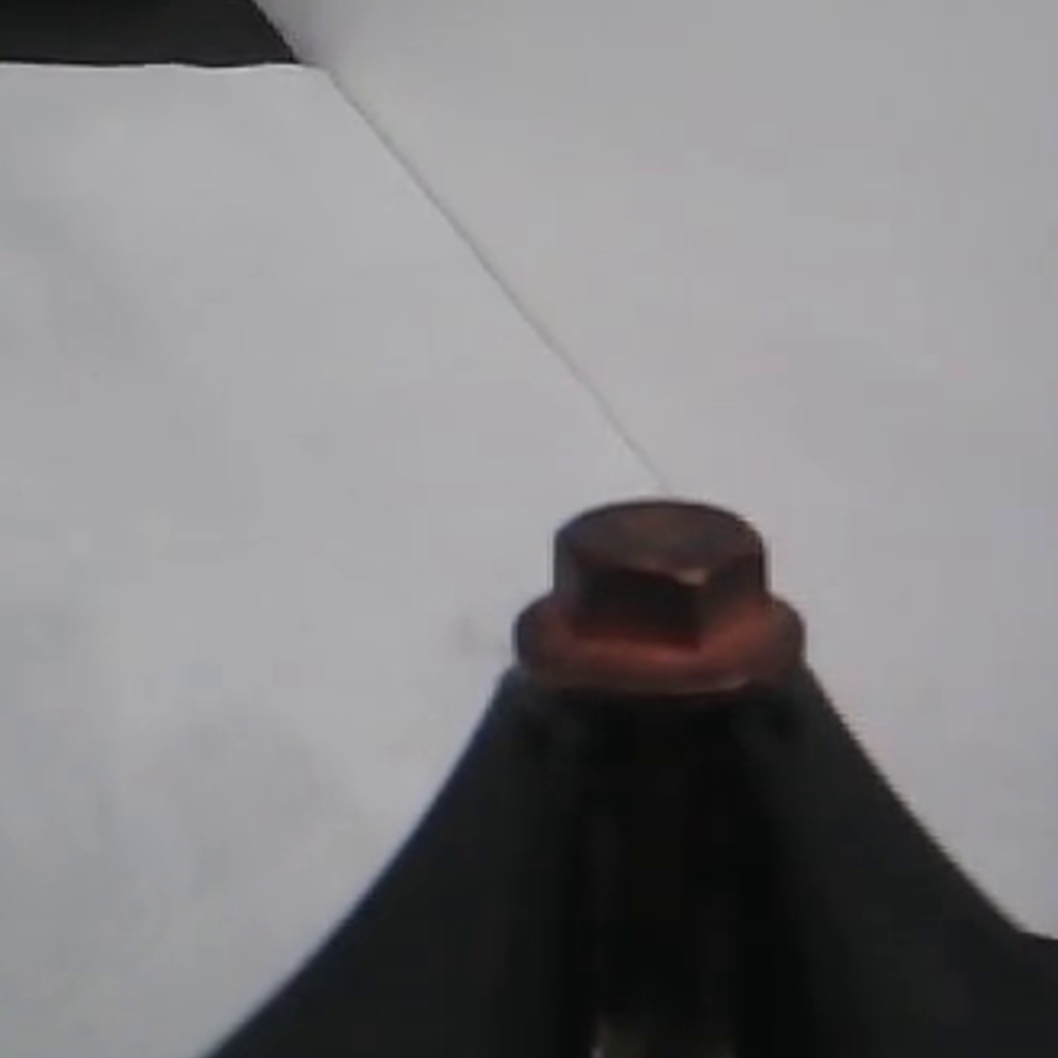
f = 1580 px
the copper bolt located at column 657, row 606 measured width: 1.6 centimeters
